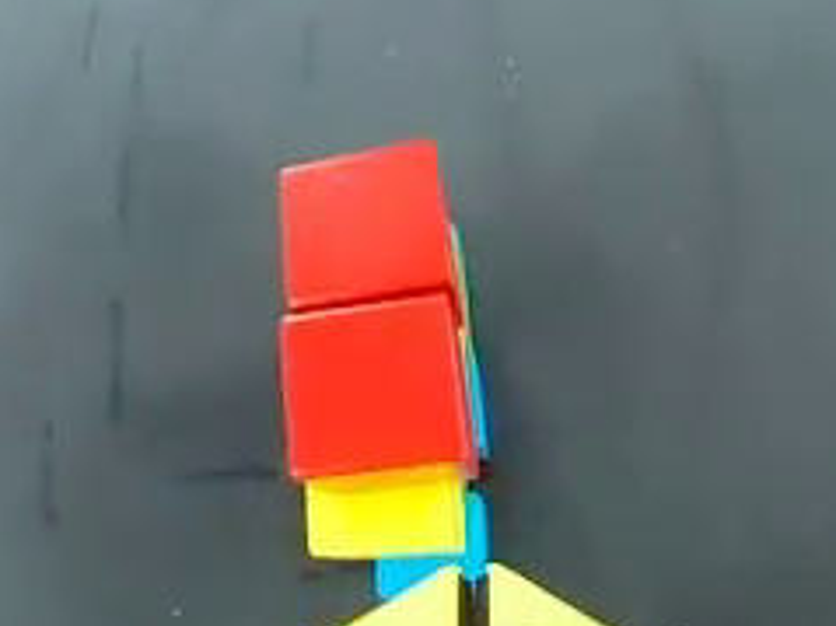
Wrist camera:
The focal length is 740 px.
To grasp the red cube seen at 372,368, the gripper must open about 3.1 centimetres.
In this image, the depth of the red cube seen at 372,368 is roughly 12.5 centimetres.
